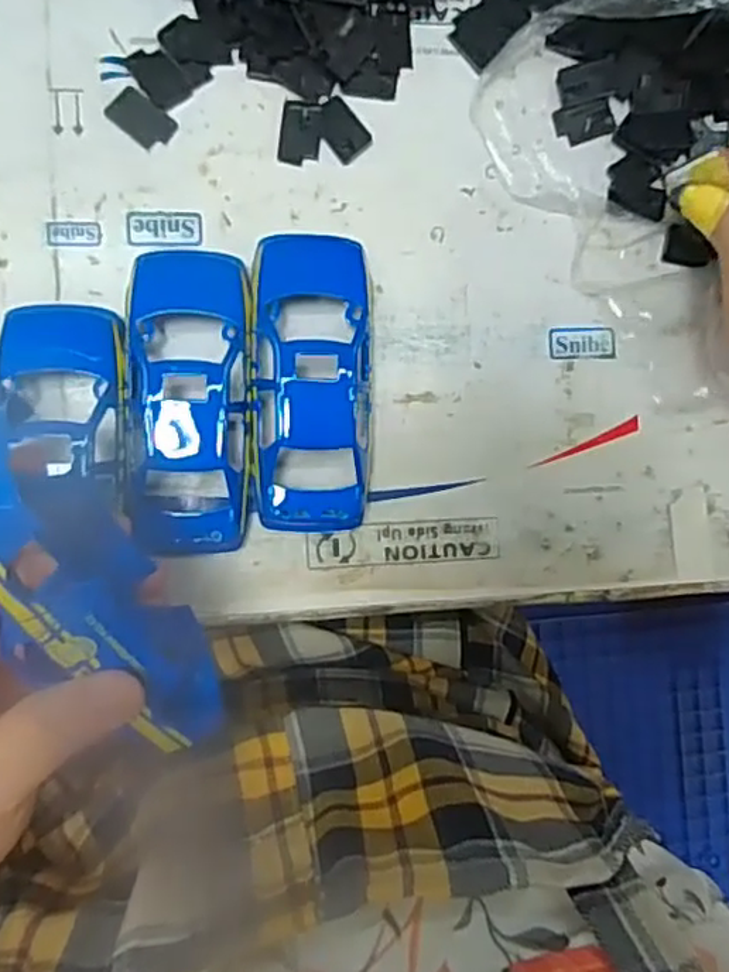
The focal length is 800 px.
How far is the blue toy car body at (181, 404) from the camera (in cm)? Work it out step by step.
Edges: (188, 251), (187, 554)
Real span ~ 13.0 cm
Apparent span = sqrt((188 - 187)**2 + (554 - 251)**2) = 303 px
Depth = focal length * real span / apparent span = 800 * 13.0 / 303 = 34.3 cm
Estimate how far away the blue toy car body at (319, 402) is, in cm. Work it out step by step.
Edges: (311, 233), (311, 533)
Real span ~ 13.1 cm
Apparent span = 533 - 233 = 300 px
Depth = focal length * real span / apparent span = 800 * 13.1 / 300 = 34.9 cm
